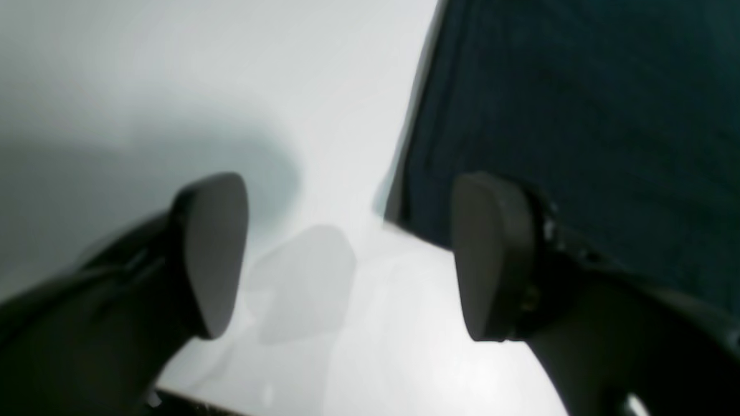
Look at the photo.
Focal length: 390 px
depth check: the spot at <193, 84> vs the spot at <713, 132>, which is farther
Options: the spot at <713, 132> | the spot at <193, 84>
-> the spot at <713, 132>
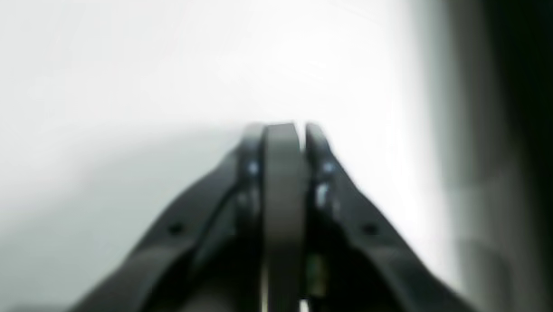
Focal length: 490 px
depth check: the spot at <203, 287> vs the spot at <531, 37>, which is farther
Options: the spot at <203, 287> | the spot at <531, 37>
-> the spot at <531, 37>
